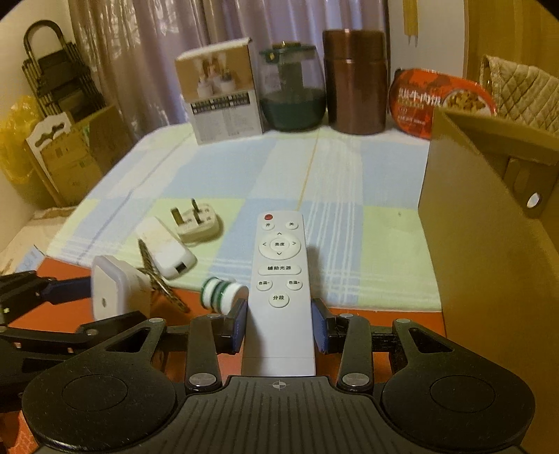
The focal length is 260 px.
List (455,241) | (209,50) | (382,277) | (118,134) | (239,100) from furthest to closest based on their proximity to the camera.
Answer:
(118,134), (239,100), (209,50), (382,277), (455,241)

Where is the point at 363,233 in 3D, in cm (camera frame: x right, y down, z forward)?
(9.1, -0.9, 26.8)

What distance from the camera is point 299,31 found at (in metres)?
0.961

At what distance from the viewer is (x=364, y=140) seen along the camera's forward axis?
414 millimetres

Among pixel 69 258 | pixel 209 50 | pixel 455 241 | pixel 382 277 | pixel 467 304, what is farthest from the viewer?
pixel 209 50

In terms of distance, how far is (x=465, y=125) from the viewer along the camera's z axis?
0.184 m

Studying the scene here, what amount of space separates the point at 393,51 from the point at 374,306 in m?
1.230

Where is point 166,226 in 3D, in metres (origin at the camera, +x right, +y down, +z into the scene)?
(-0.147, -0.021, 0.324)

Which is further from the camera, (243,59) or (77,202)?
(77,202)

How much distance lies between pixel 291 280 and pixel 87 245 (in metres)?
0.346

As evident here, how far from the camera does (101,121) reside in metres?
0.853

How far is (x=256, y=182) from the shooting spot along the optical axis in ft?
1.186

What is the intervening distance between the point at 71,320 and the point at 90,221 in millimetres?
201

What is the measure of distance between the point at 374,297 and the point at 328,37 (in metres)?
0.406

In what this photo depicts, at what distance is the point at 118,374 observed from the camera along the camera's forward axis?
0.052 metres

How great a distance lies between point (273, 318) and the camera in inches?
5.18

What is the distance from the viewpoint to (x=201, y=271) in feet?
0.864

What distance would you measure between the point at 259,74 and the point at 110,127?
918 millimetres

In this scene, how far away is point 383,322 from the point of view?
0.651 ft

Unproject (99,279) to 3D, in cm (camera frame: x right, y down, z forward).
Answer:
(-13.8, 2.9, 16.7)

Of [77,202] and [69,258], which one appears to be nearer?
[69,258]

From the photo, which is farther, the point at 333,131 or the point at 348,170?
the point at 333,131

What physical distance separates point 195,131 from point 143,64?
1.278 metres
